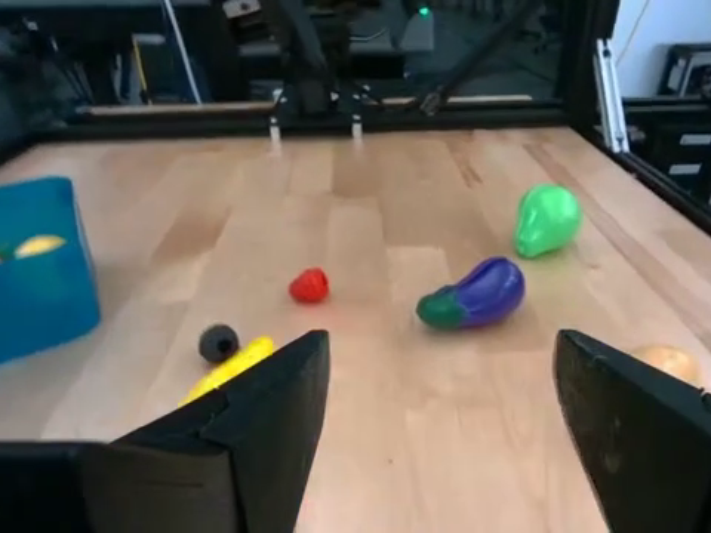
### In this photo, is the gripper on the right or the left side of the red strawberry at [310, 286]?
right

### Horizontally, is the small yellow fruit at [679, 357] to the left or right of the gripper in the frame?
right

### So in this frame, is the gripper off to the left or the right of the purple eggplant?
left

### down or up in the image to bring the gripper closer to the small yellow fruit at [679, 357]?
down

